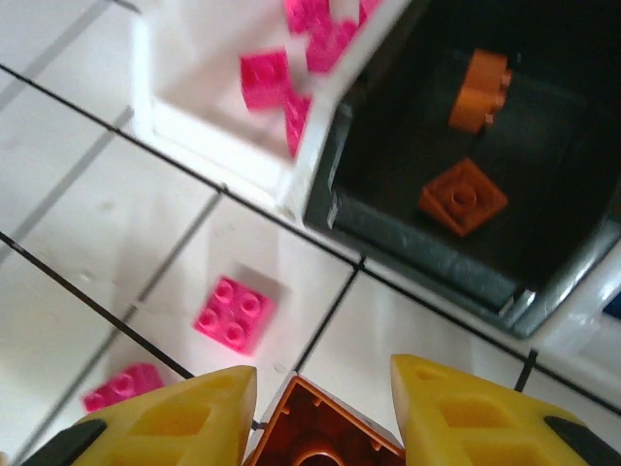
**Question:** How far does the camera sit from the pink lego at pixel 233,314 (centimetres)? Format: JSON
**Answer:** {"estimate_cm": 19.6}

**Question:** What would you say the width of the pink lego at pixel 233,314 is (centimetres)? Format: JSON
**Answer:** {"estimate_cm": 3.3}

**Question:** how far away is the black bin at pixel 427,238 from the camera in this shot
Answer in centimetres. Format: JSON
**Answer:** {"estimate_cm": 17.6}

